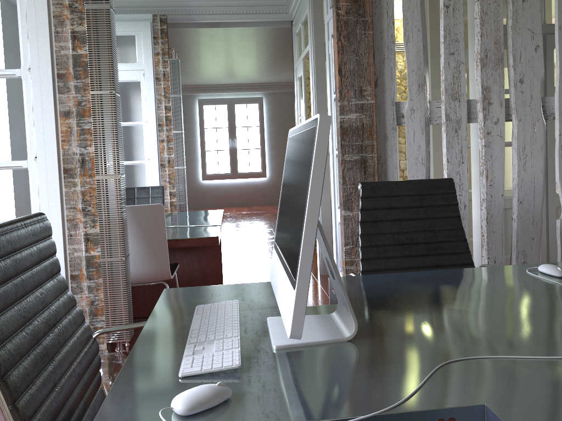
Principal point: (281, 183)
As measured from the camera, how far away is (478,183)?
13.0ft

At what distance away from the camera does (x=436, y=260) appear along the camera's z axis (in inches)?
79.5

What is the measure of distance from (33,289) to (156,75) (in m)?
4.52

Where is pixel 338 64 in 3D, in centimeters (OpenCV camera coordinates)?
(28, -57, 231)

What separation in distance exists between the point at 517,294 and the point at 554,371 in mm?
500

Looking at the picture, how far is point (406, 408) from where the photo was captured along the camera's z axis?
77cm

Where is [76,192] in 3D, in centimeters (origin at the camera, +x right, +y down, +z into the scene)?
(-97, 4, 231)

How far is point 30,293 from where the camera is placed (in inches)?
44.4

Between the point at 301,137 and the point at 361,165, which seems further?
the point at 361,165

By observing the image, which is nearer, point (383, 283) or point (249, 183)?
point (383, 283)

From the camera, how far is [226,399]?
82 centimetres

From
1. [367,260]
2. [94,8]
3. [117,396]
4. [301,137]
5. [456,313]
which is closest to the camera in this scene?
[117,396]

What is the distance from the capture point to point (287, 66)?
9.87 m

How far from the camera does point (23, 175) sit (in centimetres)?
232

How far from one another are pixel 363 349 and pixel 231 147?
36.1ft

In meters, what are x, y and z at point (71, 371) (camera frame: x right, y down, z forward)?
(-0.50, 0.45, 1.16)

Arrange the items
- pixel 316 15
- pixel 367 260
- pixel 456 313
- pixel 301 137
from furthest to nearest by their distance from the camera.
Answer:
pixel 316 15
pixel 367 260
pixel 456 313
pixel 301 137

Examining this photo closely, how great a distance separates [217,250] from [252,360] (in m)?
2.60

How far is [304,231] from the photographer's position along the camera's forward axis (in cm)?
88

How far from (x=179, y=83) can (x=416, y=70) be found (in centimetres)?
351

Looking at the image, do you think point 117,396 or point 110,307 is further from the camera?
point 110,307

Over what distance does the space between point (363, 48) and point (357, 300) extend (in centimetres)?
138

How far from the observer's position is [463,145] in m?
2.44
